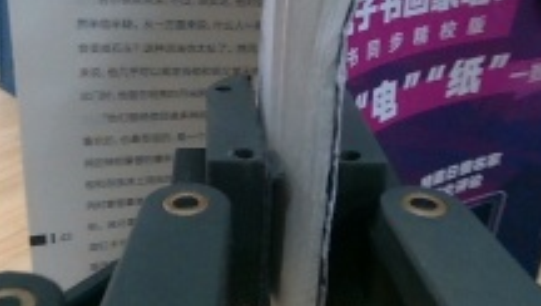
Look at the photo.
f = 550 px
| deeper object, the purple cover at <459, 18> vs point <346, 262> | the purple cover at <459, 18> |
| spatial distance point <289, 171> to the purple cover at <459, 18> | 99 mm |
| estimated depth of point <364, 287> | 83 mm |
